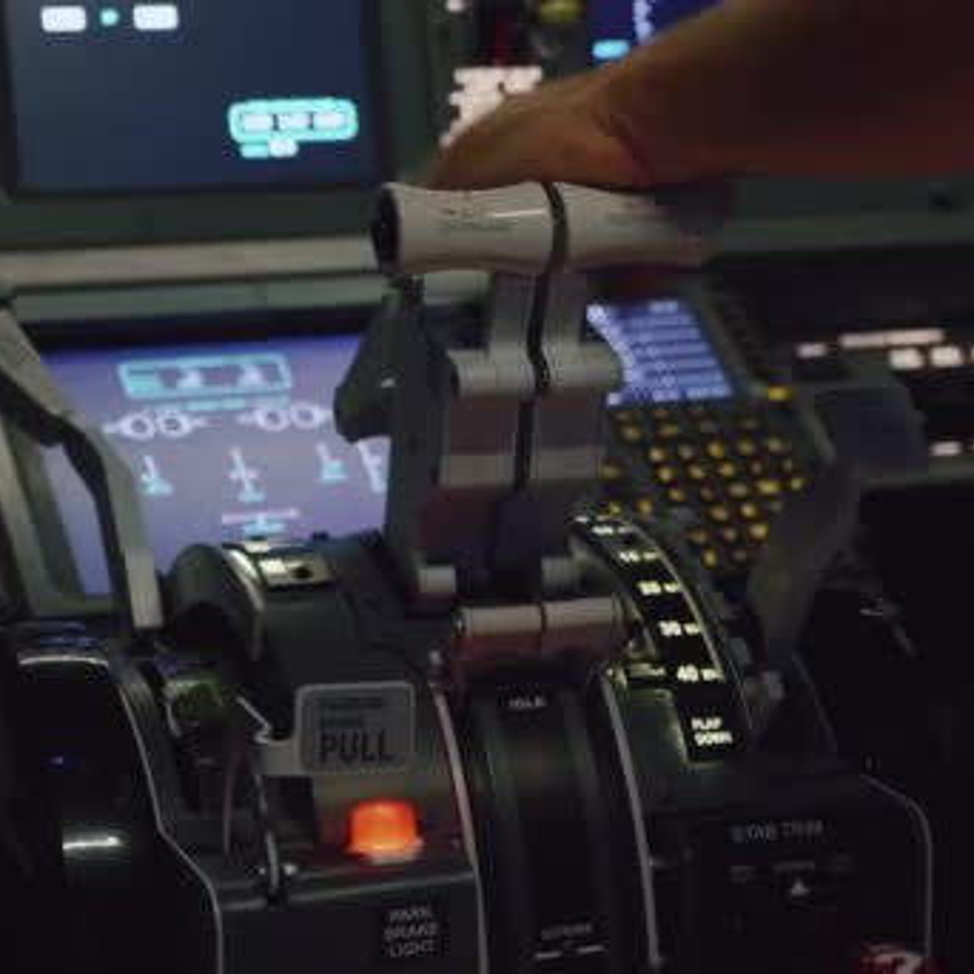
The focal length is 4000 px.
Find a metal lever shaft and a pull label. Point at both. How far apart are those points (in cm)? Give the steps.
Metal lever shaft: at (81, 442), depth ≈ 163.6 cm
Pull label: at (357, 727), depth ≈ 142.2 cm
Gap across the image ≈ 16.6 cm
Depth gap = 163.6 - 142.2 = 21.4 cm
Total distance = sqrt(gap across the image^2 + depth gap^2) = sqrt(16.6^2 + 21.4^2) = 27.1 cm
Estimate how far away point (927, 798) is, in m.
1.61
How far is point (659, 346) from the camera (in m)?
2.38
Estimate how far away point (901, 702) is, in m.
1.62
